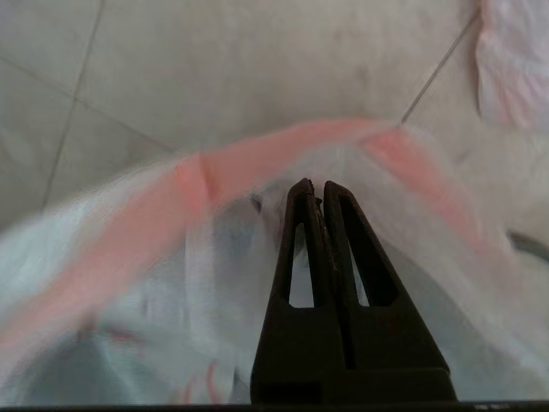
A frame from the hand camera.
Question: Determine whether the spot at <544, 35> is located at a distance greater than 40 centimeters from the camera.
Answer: Nope.

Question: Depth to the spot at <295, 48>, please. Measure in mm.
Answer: 350 millimeters.

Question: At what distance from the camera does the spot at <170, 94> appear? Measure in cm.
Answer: 38.6 centimeters.

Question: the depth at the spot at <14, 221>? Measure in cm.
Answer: 47.5 centimeters.

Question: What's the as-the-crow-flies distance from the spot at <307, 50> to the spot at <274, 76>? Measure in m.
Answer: 0.040 meters.

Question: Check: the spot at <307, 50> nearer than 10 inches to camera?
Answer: Nope.

